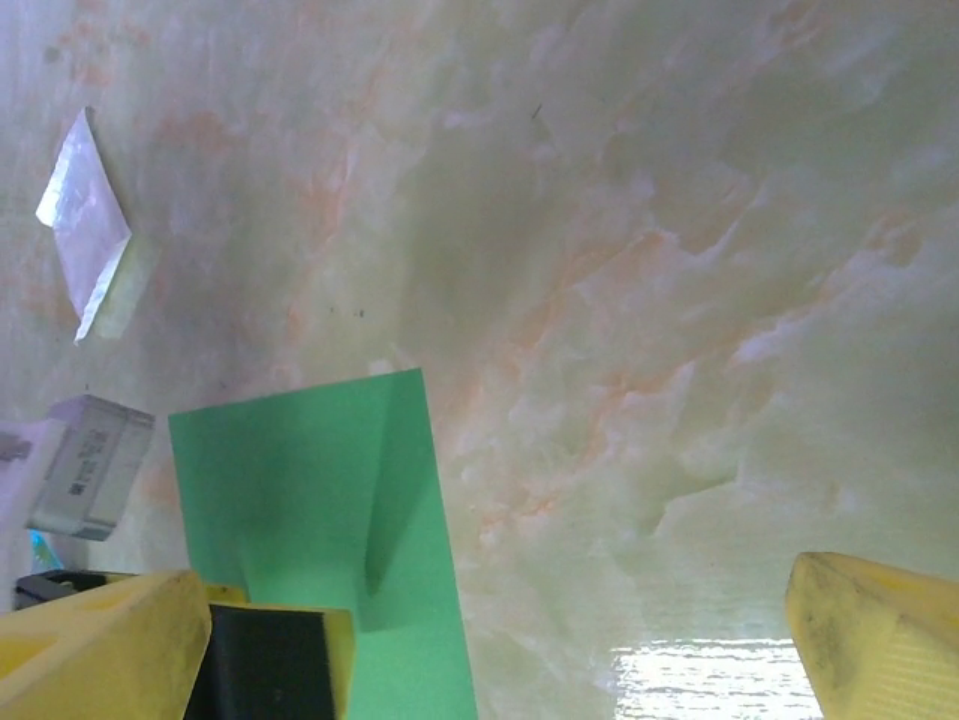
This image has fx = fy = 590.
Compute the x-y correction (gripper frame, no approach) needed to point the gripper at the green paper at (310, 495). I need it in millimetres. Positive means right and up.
[-73, -79]

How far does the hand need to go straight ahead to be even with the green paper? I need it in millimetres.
125

